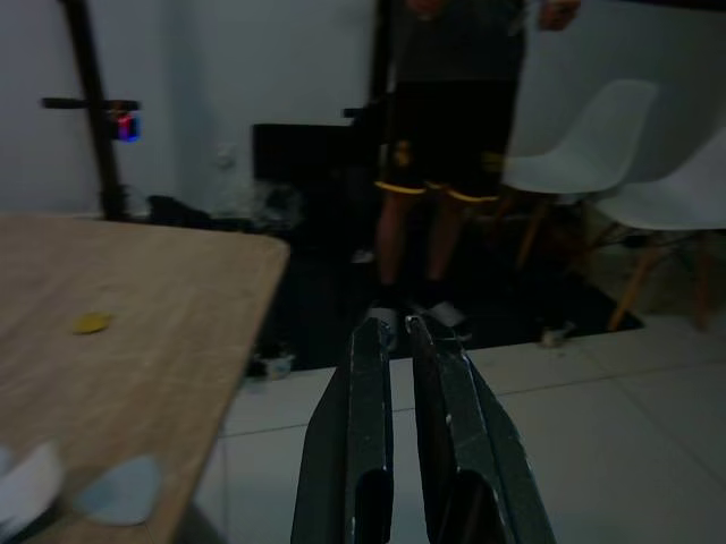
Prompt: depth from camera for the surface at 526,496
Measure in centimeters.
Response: 6.3

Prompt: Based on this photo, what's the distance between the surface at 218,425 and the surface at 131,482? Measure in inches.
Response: 1.8

